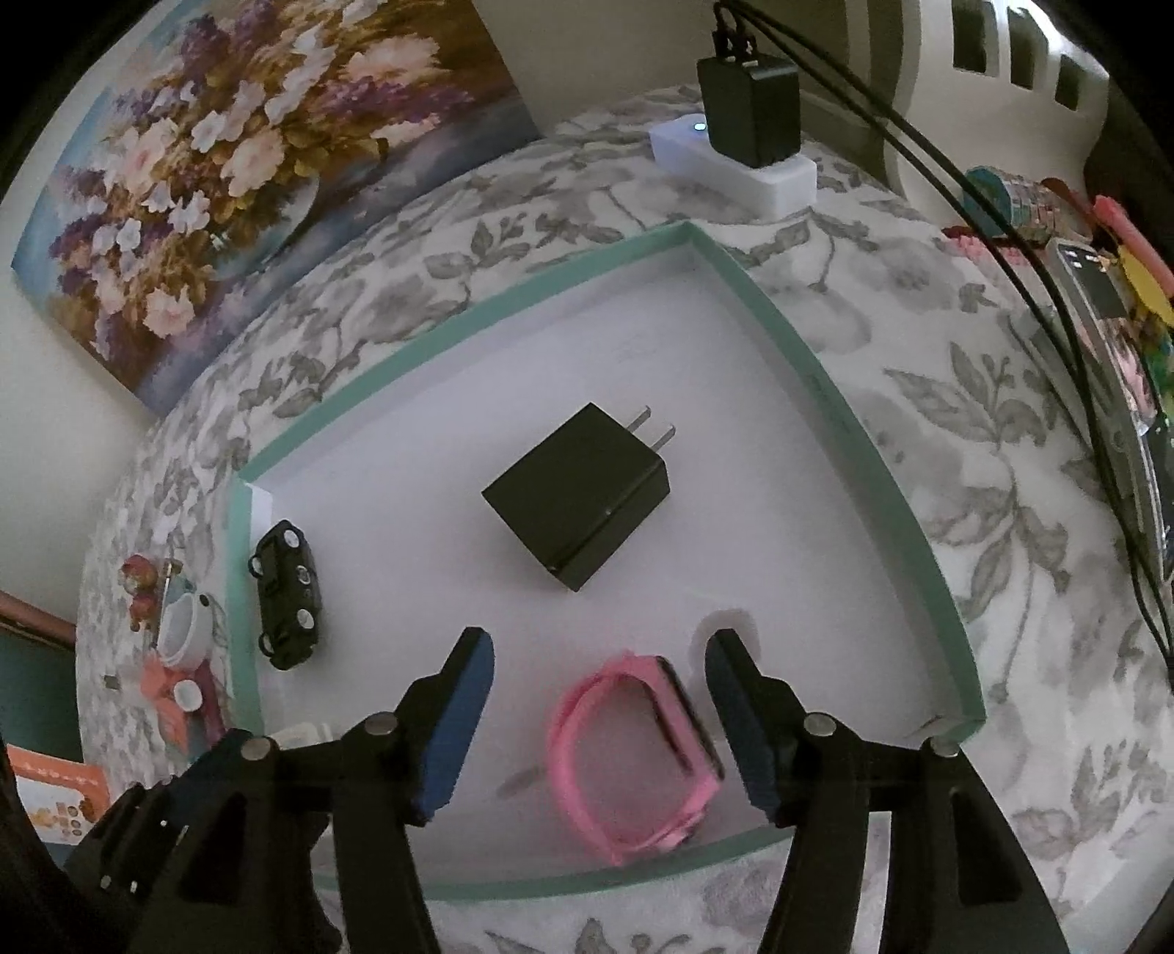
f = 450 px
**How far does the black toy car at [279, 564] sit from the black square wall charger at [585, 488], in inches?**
The segment joining the black square wall charger at [585, 488] and the black toy car at [279, 564] has a length of 6.2 inches.

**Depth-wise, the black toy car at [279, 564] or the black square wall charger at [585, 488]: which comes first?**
In the comparison between the black toy car at [279, 564] and the black square wall charger at [585, 488], the closer to the camera is the black square wall charger.

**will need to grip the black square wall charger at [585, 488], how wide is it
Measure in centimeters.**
The estimated width of the black square wall charger at [585, 488] is 5.0 centimeters.

